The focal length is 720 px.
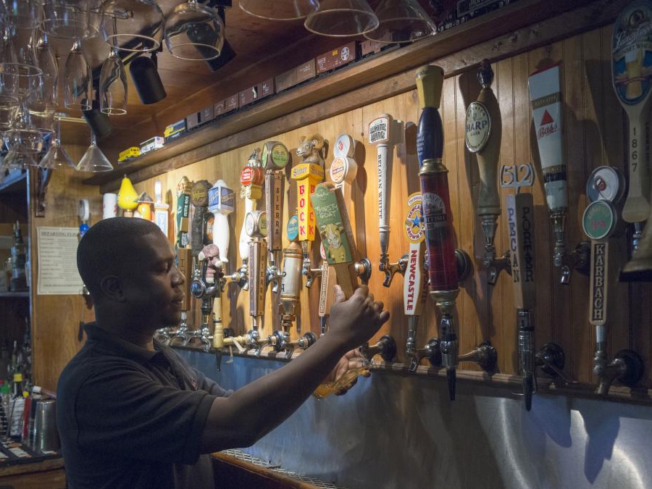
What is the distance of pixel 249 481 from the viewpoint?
2463 millimetres

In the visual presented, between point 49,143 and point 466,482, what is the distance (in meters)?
2.52

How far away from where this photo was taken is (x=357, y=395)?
90.3 inches

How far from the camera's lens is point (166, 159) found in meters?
3.55

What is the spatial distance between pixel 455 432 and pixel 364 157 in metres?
0.91

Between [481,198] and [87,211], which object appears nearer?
[481,198]

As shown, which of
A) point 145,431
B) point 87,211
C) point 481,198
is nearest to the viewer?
point 145,431

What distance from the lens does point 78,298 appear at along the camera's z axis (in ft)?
14.5

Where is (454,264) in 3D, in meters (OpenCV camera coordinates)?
(0.33, 0.05, 1.82)

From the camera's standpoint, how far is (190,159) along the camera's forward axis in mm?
3346

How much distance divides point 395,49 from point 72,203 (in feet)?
9.96

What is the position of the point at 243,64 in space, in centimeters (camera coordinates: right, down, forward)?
(-34, -74, 297)

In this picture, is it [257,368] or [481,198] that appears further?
[257,368]

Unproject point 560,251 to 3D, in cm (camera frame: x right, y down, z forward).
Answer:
(53, 1, 160)

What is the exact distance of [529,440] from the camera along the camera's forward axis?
1717 millimetres

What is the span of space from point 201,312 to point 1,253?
8.12ft

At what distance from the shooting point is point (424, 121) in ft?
6.12

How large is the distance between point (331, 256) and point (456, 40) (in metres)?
0.78

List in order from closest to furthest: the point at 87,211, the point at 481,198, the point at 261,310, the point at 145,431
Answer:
the point at 145,431 < the point at 481,198 < the point at 261,310 < the point at 87,211

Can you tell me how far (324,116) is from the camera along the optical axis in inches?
97.0

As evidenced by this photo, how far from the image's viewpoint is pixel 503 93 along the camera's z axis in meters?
1.84

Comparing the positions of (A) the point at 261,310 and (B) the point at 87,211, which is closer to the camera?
(A) the point at 261,310

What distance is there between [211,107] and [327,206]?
3.18 feet
